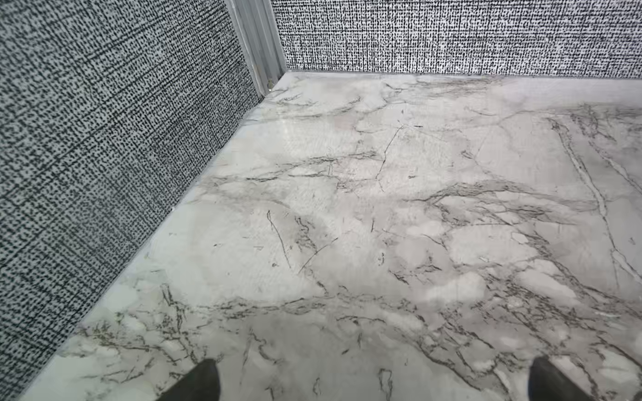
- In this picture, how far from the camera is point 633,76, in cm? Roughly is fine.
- I'd say 32 centimetres.
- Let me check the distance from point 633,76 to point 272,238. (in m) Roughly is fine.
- Straight line: 0.45 metres.
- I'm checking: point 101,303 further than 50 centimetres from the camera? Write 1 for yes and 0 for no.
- 0
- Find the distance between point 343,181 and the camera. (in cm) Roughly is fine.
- That's 27 centimetres.
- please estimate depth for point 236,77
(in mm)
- Approximately 422 millimetres.
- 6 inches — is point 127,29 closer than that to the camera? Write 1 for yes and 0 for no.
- 0
